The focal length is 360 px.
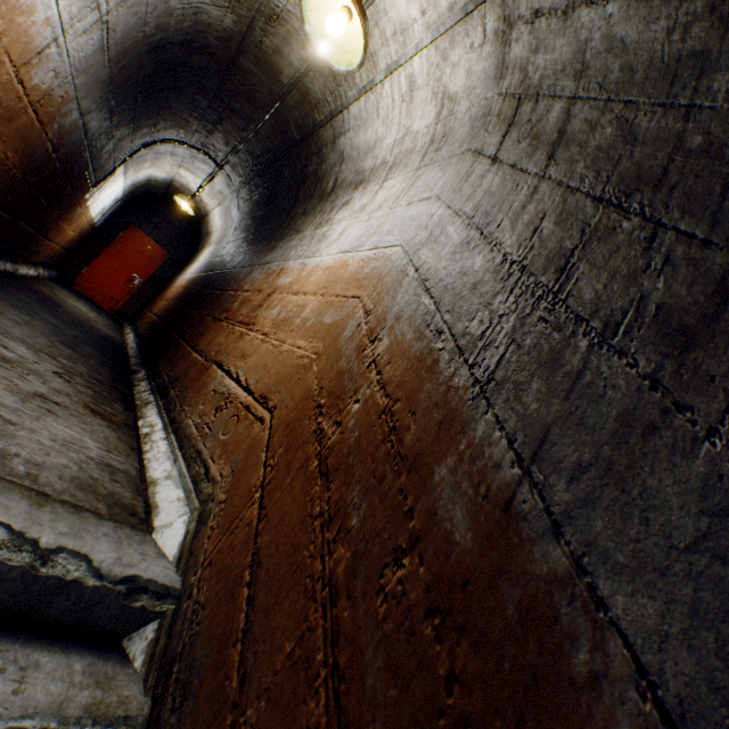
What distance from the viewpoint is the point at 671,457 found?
1.94 ft

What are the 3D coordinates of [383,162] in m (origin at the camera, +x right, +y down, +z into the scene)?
(0.14, -1.47, 2.65)

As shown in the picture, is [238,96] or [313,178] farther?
[238,96]

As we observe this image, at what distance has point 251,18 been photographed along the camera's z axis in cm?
288

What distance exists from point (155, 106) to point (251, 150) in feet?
3.61

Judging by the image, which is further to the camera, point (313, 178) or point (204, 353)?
point (313, 178)

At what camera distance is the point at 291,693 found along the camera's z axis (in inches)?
29.6

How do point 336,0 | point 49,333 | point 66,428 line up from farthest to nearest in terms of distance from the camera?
point 49,333, point 336,0, point 66,428

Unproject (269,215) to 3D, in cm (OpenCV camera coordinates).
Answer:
(-121, -189, 463)

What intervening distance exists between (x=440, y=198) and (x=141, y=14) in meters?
2.55

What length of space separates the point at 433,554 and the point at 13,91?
3.14 meters

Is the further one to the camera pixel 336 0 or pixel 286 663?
pixel 336 0

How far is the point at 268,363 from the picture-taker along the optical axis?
6.18ft

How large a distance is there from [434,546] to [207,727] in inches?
26.5

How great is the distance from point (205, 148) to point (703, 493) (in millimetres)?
6633

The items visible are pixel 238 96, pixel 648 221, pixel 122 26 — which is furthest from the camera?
pixel 238 96

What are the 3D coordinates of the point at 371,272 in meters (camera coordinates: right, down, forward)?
(0.04, -0.44, 1.76)

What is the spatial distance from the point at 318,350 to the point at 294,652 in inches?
42.3

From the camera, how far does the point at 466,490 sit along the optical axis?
0.78 metres

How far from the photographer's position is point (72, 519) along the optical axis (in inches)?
44.3

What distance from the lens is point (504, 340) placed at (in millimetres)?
970

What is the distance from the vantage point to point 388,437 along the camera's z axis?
40.1 inches

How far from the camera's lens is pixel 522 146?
1.50 m
